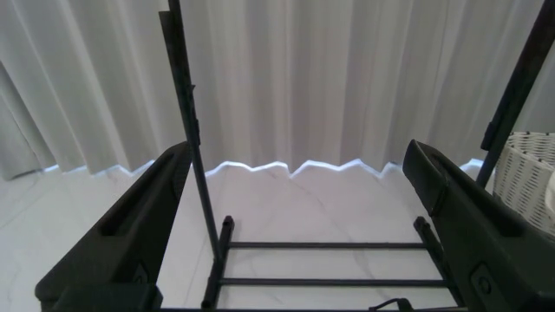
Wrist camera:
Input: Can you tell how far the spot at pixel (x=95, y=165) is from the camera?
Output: about 53.7 inches
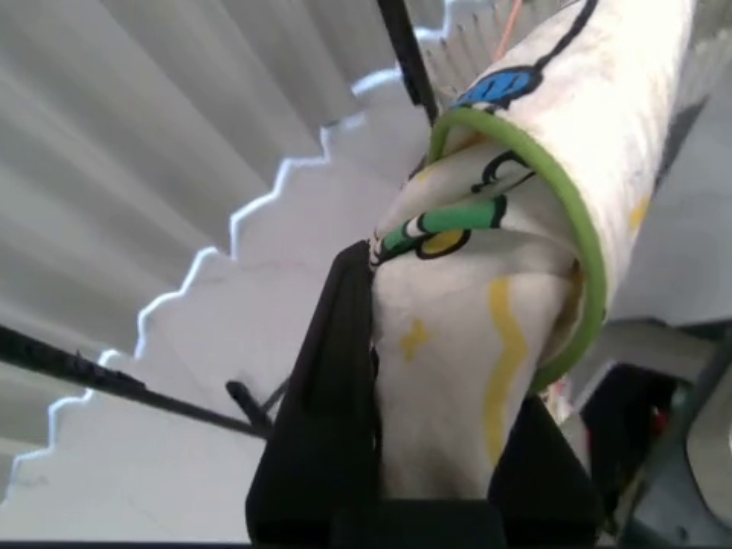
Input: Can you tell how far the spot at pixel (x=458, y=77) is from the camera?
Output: about 41.1 inches
